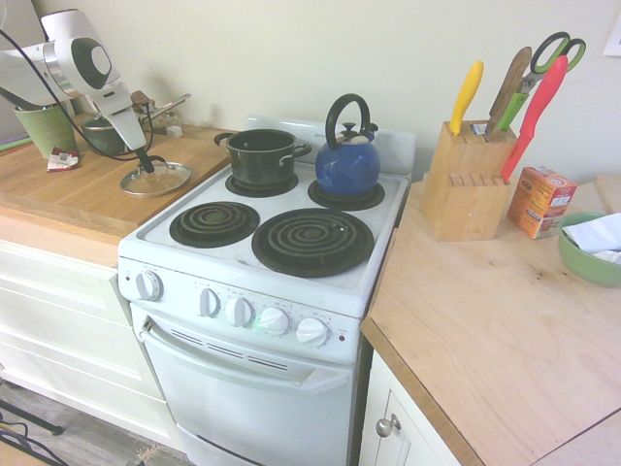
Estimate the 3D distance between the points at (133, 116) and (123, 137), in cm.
4.8
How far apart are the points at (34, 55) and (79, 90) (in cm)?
7.8
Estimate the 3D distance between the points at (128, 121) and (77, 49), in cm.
15.2
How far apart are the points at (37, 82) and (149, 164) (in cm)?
28.6
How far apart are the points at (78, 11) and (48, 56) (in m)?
0.126
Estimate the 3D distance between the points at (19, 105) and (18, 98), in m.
0.016
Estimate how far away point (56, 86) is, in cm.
65.4
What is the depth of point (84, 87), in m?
0.669
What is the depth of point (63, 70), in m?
0.639
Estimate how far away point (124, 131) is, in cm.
76.3
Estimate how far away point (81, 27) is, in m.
0.686
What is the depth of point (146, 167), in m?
0.898
